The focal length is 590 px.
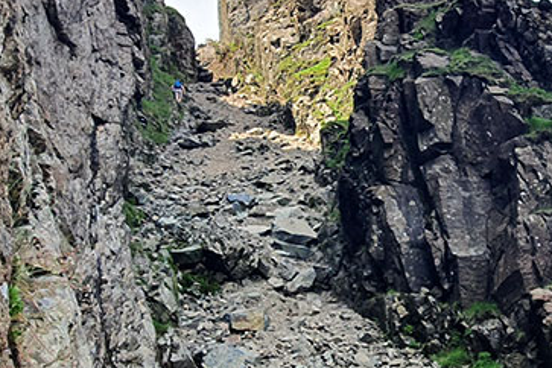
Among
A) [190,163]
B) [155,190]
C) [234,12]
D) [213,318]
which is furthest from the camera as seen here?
[234,12]

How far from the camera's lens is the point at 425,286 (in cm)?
2153

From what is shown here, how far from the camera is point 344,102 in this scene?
3565cm

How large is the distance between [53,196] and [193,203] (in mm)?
15729

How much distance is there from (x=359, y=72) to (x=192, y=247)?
1695 centimetres

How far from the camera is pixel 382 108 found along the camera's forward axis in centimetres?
2606

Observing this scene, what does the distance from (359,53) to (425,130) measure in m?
13.4

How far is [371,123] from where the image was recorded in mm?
26945

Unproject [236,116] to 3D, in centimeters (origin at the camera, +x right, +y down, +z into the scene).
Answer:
(-275, -491, 4492)

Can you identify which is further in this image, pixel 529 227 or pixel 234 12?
pixel 234 12

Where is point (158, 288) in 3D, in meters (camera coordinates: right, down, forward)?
(-3.78, 3.44, 20.13)

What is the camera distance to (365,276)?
23.4 metres

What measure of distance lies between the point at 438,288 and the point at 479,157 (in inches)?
217

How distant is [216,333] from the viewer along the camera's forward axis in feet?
64.7

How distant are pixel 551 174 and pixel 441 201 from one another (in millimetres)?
4154

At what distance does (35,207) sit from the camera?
10877 millimetres

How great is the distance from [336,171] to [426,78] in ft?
23.9

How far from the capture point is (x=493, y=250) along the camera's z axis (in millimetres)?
20573

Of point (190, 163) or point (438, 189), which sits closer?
point (438, 189)

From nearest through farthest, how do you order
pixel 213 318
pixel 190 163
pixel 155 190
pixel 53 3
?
pixel 53 3
pixel 213 318
pixel 155 190
pixel 190 163

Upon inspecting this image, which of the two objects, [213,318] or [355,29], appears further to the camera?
[355,29]

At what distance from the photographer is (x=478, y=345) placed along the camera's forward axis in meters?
18.9

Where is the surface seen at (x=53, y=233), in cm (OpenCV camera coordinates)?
(-380, 88, 1099)
